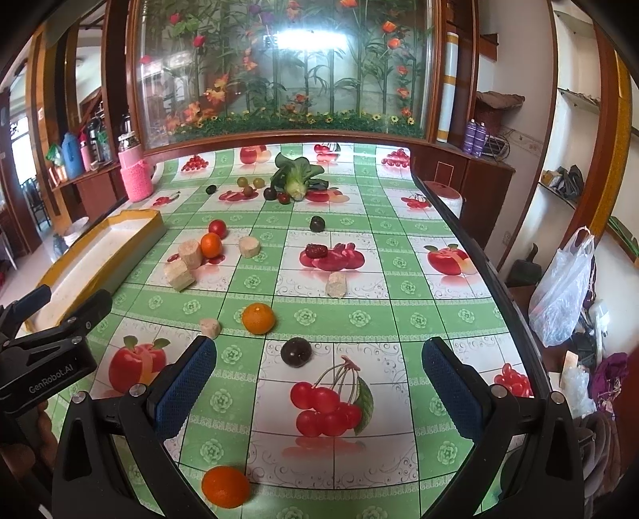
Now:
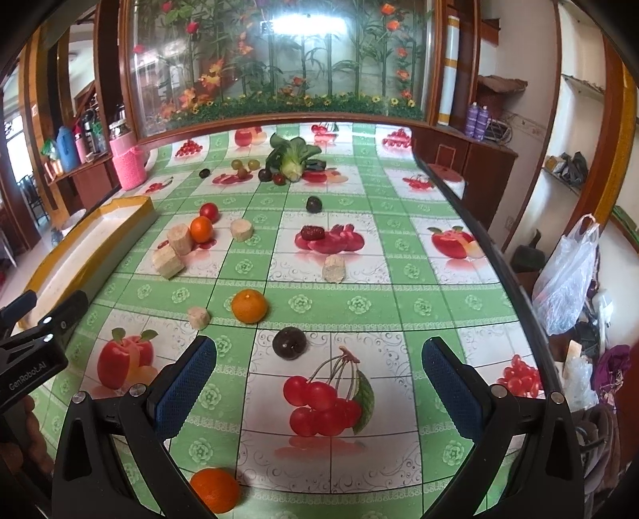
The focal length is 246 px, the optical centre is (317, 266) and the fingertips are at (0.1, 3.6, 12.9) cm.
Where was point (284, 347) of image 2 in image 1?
[291, 355]
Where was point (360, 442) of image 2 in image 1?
[361, 442]
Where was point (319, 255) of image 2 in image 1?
[323, 272]
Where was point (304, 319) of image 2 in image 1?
[309, 331]
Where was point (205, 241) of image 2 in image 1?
[214, 257]
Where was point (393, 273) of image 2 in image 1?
[391, 289]
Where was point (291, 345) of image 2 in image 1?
[298, 354]
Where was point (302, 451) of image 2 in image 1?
[308, 450]
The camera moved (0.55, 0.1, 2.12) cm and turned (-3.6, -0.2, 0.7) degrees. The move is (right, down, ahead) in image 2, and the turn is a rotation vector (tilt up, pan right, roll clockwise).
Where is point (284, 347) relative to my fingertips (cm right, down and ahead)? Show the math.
Match in image 1: (291, 355)
Lens distortion: small
With the camera's turn undone = (291, 355) rotated by (3.6, 0.2, -0.7) degrees = (293, 338)
Disparity in x = 293 - 284 = 9 px, too small to triangulate
Estimated depth: about 18.4 cm
Right of the camera: about -2.6 cm
Down from the camera: about 6.4 cm
Offset = (right, down, depth) - fingertips = (-2.6, 6.4, 18.4) - (0.1, 3.6, 12.9) = (-2.7, 2.8, 5.5) cm
If I closed now, would that point be between the fingertips? no
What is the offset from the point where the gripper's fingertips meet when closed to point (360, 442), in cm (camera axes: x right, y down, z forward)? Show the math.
Match in image 1: (361, 442)
Lens distortion: too large to triangulate
Estimated depth: about 14.3 cm
Right of the camera: about 3.1 cm
Down from the camera: about 12.8 cm
Offset = (right, down, depth) - fingertips = (3.1, 12.8, 14.3) - (0.1, 3.6, 12.9) = (3.0, 9.2, 1.4) cm
If I closed now, would that point be between the fingertips? no
